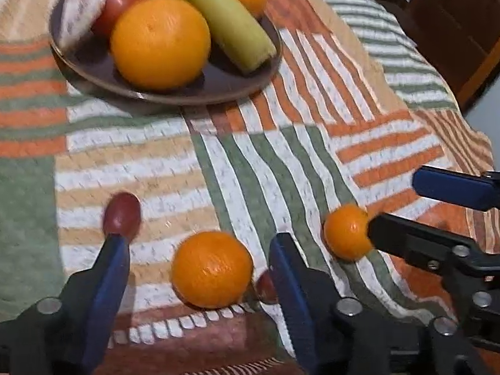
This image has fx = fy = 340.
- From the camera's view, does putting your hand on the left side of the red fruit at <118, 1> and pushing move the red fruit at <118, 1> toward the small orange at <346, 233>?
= yes
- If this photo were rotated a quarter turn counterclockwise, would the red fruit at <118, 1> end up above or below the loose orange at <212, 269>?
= below
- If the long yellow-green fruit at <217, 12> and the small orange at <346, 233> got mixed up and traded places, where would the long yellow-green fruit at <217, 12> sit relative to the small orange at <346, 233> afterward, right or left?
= right
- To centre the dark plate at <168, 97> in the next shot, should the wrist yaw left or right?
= left
